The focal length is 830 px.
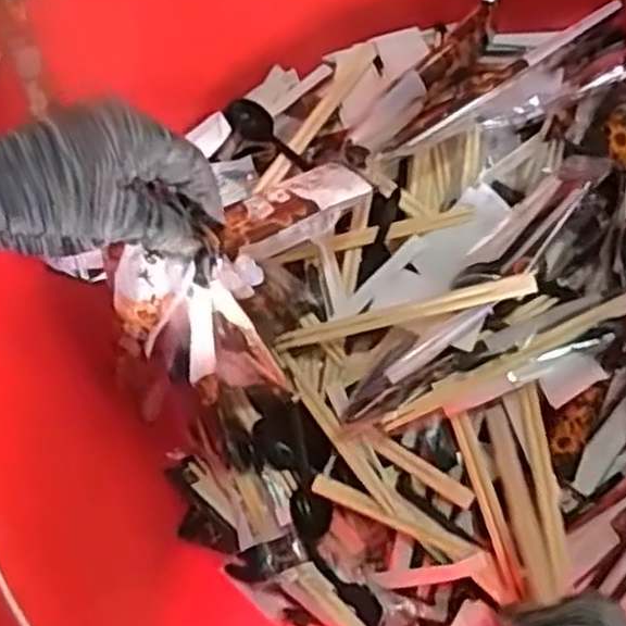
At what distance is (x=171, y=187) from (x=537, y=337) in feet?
0.928

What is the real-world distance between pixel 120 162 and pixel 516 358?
0.308m

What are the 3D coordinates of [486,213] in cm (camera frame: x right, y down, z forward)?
(12.6, -7.2, 59.7)

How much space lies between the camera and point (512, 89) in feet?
2.050

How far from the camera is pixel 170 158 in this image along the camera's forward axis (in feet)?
1.331

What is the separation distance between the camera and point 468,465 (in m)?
0.588

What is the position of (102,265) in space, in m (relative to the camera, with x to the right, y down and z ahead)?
(-0.121, -0.027, 0.491)

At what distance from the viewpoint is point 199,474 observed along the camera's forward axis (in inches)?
24.83

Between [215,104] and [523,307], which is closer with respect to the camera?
[523,307]

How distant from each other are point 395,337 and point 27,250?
0.969ft

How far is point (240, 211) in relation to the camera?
48.3cm

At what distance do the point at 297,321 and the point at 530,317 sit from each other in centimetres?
17.2

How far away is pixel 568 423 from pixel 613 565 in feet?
0.352

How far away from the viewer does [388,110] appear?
1.991ft

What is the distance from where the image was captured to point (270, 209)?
0.504 m

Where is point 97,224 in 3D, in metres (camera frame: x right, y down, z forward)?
(-0.099, -0.041, 0.391)

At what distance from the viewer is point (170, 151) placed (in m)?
0.404

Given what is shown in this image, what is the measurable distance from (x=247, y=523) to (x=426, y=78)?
360 mm

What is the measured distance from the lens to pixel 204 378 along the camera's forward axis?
51.8cm
